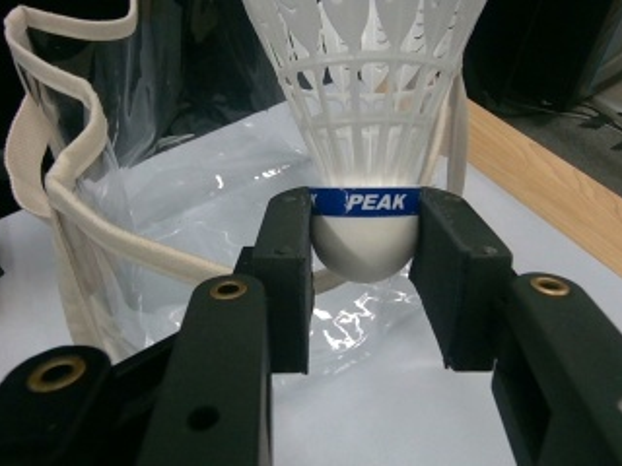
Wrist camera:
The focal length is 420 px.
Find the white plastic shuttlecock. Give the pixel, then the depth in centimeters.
(x=364, y=146), 9.8 cm
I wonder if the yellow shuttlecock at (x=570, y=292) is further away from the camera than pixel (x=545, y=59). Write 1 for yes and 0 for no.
I can't see the yellow shuttlecock here.
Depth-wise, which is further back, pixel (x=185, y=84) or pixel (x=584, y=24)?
pixel (x=584, y=24)
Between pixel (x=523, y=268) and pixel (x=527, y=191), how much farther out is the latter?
8.0 cm
